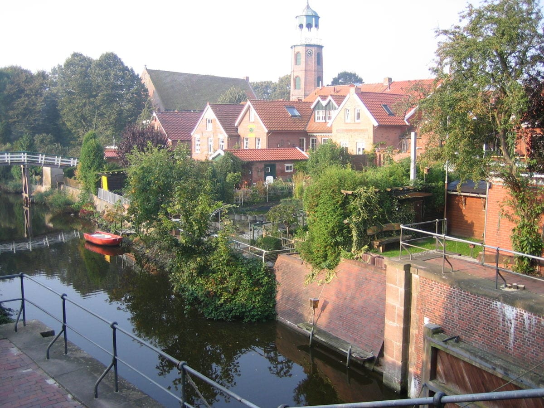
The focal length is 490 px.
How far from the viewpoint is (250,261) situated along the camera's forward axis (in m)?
18.2

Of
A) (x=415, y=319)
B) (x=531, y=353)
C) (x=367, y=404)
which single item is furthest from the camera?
(x=415, y=319)

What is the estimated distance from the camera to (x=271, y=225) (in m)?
24.0

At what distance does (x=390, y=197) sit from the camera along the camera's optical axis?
1867 cm

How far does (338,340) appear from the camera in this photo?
1475cm

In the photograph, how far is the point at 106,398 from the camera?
6367mm

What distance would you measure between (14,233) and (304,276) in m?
25.1

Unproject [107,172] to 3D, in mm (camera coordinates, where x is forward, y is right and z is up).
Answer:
(38562, -12894, 2437)

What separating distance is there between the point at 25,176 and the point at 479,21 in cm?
4339

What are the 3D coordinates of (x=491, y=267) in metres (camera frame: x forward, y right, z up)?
(11.46, 5.12, -1.47)

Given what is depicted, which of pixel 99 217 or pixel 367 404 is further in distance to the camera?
pixel 99 217

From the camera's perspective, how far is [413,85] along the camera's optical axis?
16984 mm

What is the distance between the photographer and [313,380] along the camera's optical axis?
13750 mm

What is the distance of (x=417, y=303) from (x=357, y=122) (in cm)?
2815

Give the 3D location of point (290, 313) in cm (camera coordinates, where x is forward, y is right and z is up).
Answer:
(1692, 63, -379)

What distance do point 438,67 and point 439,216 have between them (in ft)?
27.0

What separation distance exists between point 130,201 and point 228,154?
41.1 feet

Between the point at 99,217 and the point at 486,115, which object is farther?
the point at 99,217

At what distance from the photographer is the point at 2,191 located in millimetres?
52469

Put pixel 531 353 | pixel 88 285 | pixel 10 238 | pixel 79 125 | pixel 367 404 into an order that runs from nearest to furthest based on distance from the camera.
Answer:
pixel 367 404 < pixel 531 353 < pixel 88 285 < pixel 10 238 < pixel 79 125

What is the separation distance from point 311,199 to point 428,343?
6.74 metres

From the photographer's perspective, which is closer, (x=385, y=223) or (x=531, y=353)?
(x=531, y=353)

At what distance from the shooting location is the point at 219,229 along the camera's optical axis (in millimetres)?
19891
